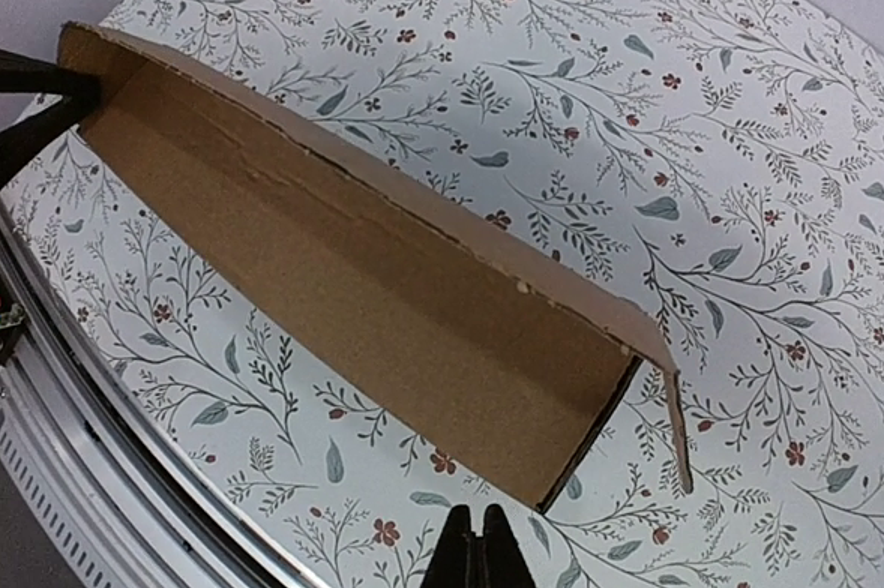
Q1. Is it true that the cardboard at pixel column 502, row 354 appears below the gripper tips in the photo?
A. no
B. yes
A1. A

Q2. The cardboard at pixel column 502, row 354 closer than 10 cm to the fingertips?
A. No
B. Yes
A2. B

